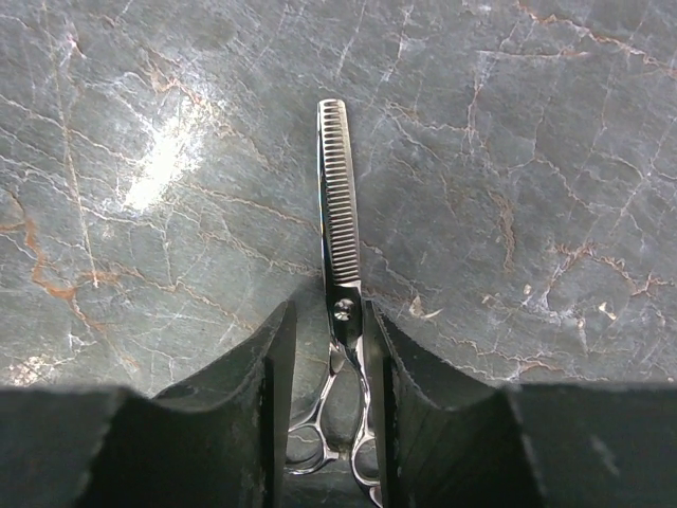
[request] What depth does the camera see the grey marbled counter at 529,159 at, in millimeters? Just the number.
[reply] 141
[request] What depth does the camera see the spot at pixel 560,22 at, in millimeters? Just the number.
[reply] 130
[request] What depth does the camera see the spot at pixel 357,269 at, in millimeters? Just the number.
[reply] 148
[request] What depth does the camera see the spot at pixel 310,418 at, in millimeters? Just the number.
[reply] 166
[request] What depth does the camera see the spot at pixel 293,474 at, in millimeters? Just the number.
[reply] 173
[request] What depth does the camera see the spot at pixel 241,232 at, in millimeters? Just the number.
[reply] 145
